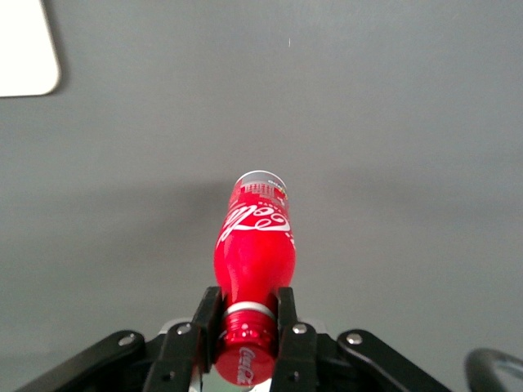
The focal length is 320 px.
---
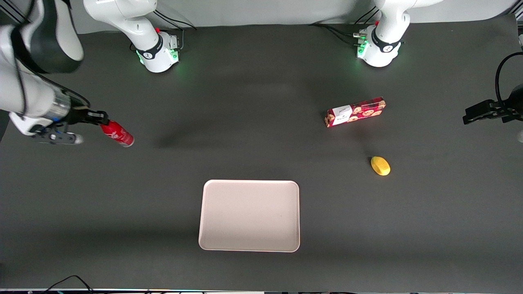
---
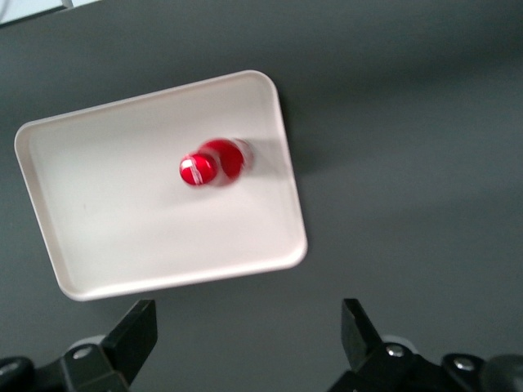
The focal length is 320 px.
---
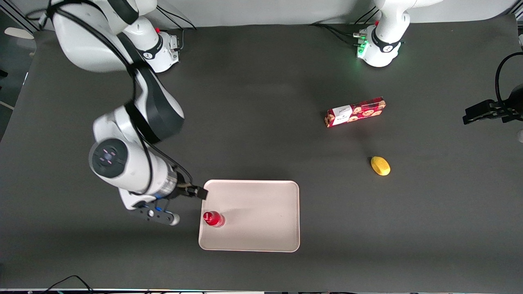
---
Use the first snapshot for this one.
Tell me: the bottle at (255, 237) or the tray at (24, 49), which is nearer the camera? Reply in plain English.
Should be the bottle.
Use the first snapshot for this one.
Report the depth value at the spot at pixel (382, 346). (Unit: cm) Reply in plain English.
Roughly 9.7 cm.
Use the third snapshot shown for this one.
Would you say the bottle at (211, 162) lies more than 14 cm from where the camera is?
Yes.
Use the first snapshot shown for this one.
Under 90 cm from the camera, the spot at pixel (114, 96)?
Yes.
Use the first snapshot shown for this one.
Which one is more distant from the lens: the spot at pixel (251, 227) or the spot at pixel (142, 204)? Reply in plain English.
The spot at pixel (142, 204) is more distant.
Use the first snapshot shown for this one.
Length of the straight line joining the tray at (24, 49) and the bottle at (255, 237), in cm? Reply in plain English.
Roughly 41.9 cm in a straight line.
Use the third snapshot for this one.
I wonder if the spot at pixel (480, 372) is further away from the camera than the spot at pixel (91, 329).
No.
